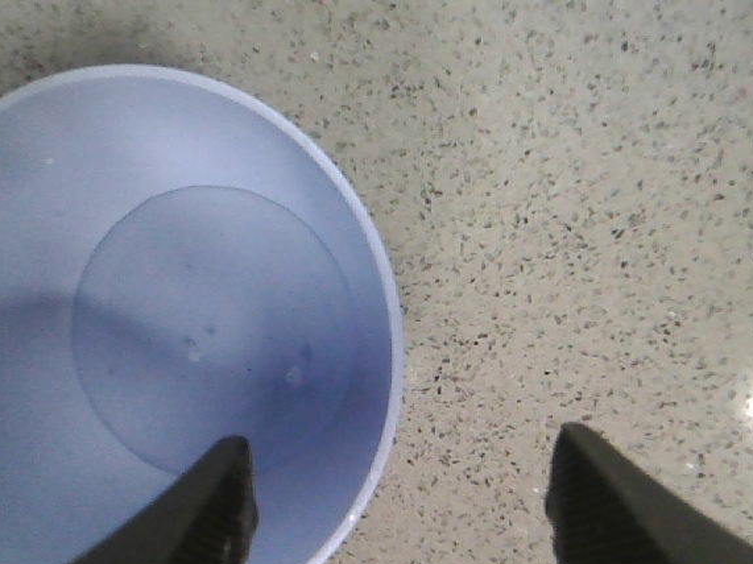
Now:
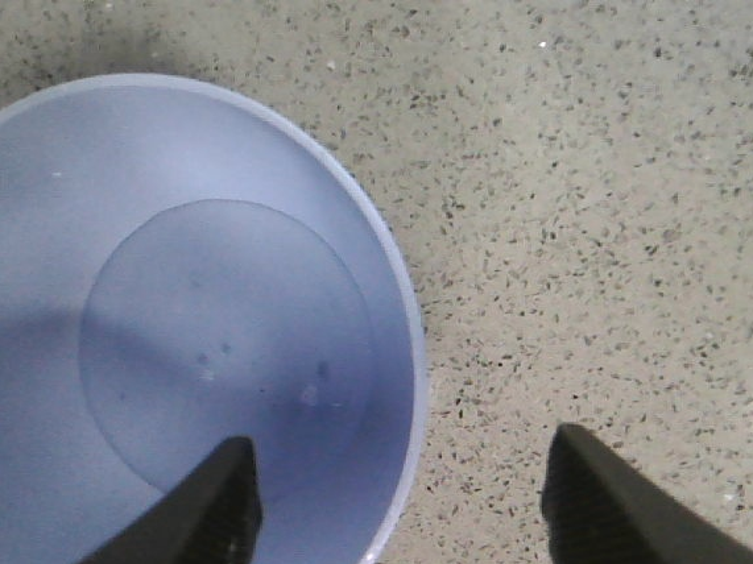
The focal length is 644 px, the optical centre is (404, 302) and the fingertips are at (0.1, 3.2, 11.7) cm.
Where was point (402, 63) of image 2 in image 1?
[383, 55]
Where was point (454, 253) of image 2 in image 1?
[432, 237]
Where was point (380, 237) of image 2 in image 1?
[361, 223]
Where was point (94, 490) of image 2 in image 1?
[88, 466]
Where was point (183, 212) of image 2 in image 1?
[173, 198]
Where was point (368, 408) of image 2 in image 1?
[351, 386]
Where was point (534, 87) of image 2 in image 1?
[508, 79]
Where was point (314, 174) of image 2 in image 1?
[299, 162]
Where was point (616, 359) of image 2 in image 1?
[585, 336]
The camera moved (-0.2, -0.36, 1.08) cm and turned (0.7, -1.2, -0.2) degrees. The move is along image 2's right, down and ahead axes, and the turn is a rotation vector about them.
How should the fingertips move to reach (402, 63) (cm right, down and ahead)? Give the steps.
In image 1: (383, 55)
Lens distortion: small
With the camera's turn undone = (383, 55) rotated by (-0.7, 1.2, 0.2) degrees = (397, 64)
Parallax in x = 397 − 402 = -5 px, too small to triangulate
Depth ≈ 22.1 cm
Right of the camera = (x − centre x) × depth ÷ focal length = (402 − 404) × 22.1 ÷ 644 = -0.1 cm
Down from the camera = (y − centre y) × depth ÷ focal length = (63 − 302) × 22.1 ÷ 644 = -8.2 cm
Offset = (right, down, depth) − fingertips = (-0.1, -8.2, 22.1) − (0.1, 3.2, 11.7) = (-0.2, -11.4, 10.4) cm
Is that point where the fingertips would close? no
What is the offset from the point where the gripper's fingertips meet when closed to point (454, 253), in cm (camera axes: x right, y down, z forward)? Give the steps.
In image 1: (432, 237)
Lens distortion: small
With the camera's turn undone = (432, 237) rotated by (-0.7, 1.2, 0.2) degrees = (446, 245)
Parallax in x = 446 − 454 = -8 px, too small to triangulate
Depth ≈ 22.0 cm
Right of the camera = (x − centre x) × depth ÷ focal length = (454 − 404) × 22.0 ÷ 644 = 1.7 cm
Down from the camera = (y − centre y) × depth ÷ focal length = (253 − 302) × 22.0 ÷ 644 = -1.7 cm
Offset = (right, down, depth) − fingertips = (1.7, -1.7, 22.0) − (0.1, 3.2, 11.7) = (1.6, -4.9, 10.3) cm
Is that point where the fingertips would close? no
